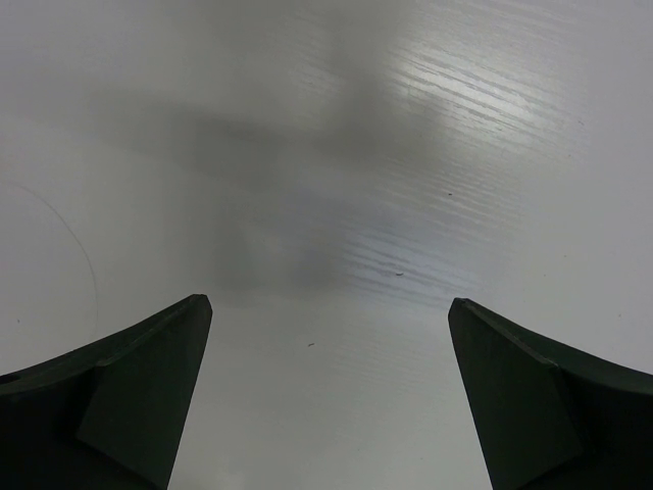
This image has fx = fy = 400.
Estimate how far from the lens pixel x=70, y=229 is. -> ~0.208 metres
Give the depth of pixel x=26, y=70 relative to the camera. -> ~0.175 metres
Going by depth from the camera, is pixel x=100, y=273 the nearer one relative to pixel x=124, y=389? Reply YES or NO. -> NO
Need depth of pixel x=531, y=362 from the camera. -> ~0.088 metres
